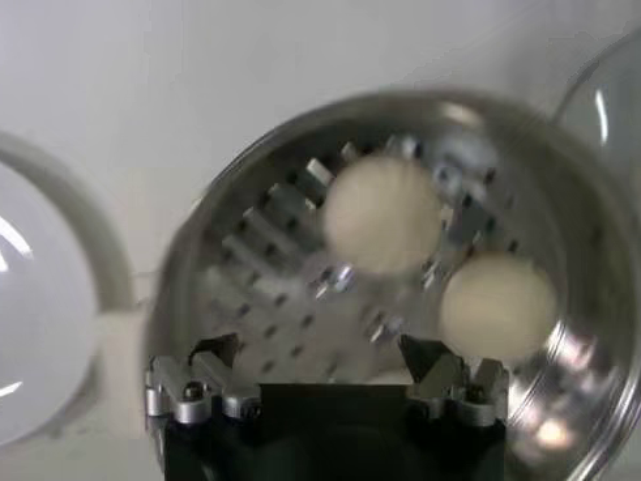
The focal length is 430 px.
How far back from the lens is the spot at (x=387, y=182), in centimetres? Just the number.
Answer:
27.7
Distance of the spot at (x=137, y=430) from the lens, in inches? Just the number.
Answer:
18.2
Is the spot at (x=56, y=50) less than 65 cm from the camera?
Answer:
Yes
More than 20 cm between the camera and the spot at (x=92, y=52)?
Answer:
Yes
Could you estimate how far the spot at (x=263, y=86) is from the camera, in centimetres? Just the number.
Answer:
40.2
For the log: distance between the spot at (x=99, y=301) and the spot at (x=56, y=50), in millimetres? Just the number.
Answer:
240
